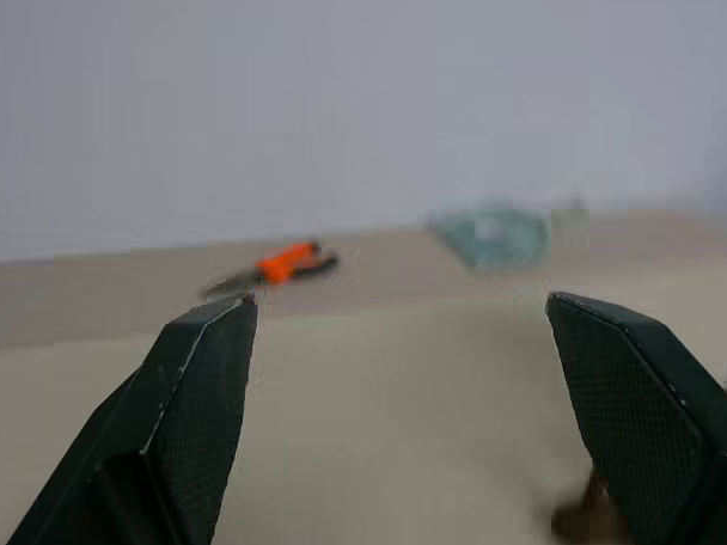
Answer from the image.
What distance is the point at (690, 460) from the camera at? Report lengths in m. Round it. About 0.06 metres
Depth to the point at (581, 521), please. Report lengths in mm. About 234 millimetres
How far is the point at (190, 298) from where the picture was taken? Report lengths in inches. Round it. About 17 inches
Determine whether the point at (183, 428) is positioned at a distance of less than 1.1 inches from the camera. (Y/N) N
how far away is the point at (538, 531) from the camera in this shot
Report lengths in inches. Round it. About 9 inches
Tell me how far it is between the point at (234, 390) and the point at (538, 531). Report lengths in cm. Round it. About 21 centimetres
